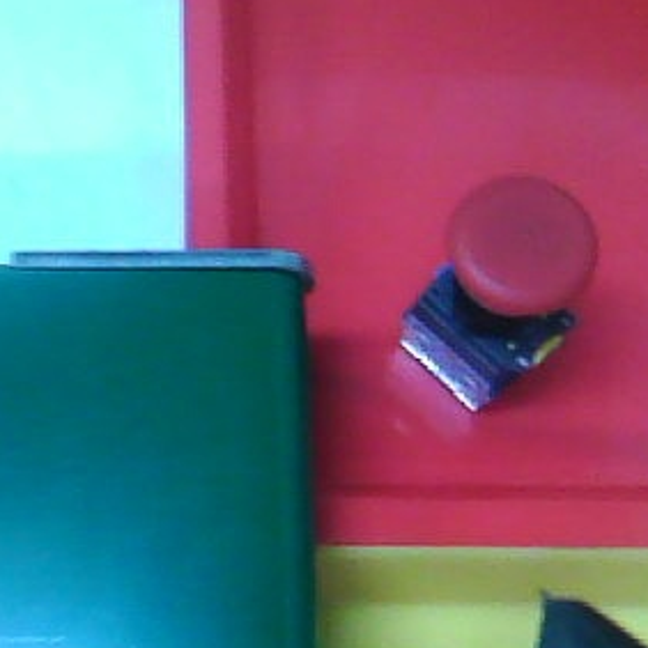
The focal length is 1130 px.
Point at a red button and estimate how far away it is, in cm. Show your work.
Pixel: (522, 240)
Endpoints: (451, 247), (596, 247)
Size in pixels = 596 - 451 = 145 px
True size: about 3.6 cm
Distance = focal length * true size / size in pixels = 1130 * 3.6 / 145 = 28.1 cm
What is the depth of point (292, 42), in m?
0.400
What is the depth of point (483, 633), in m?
0.336
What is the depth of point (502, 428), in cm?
35.4
